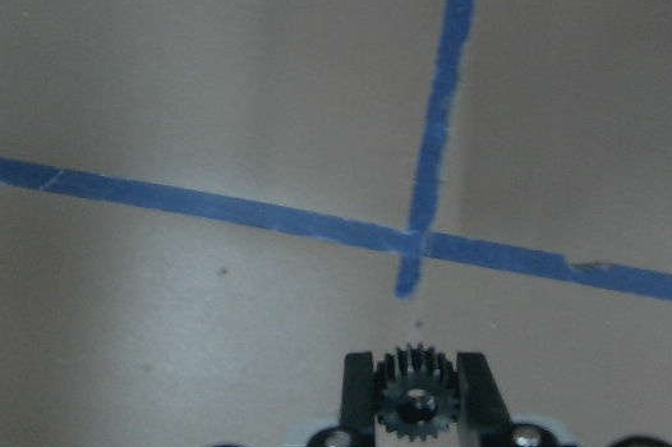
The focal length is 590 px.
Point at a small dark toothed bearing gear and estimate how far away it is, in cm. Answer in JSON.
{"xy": [417, 393], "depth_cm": 14.7}
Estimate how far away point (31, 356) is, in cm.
23.7
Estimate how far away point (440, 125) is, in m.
0.21
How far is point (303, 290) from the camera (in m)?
0.23
